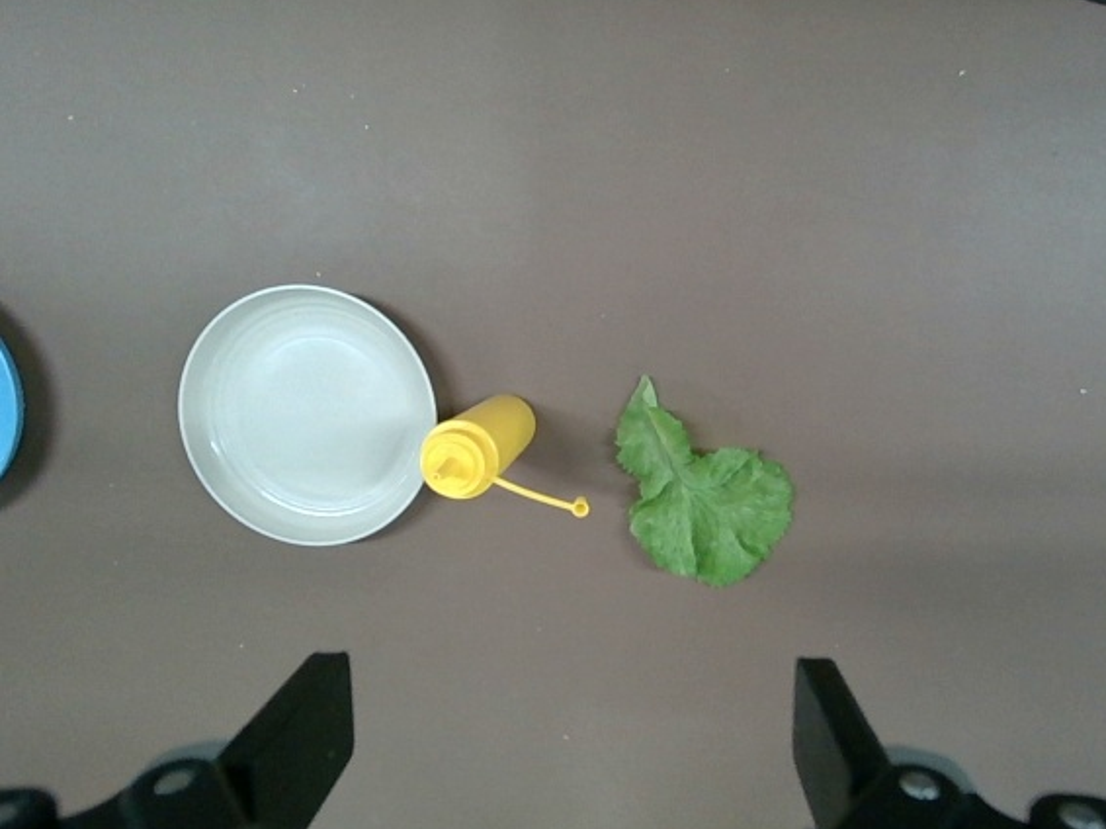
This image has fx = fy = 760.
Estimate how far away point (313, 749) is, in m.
0.132
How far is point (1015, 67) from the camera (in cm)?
53.2
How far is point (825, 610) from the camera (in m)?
0.595
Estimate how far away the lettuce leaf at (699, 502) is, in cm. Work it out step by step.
Physical size ≈ 14.2 cm
Edges: (618, 448), (771, 550)
Apparent size = sqrt((771 - 618)^2 + (550 - 448)^2) = 184 px
Distance = focal length * physical size / apparent size = 760 * 14.2 / 184 = 58.7 cm
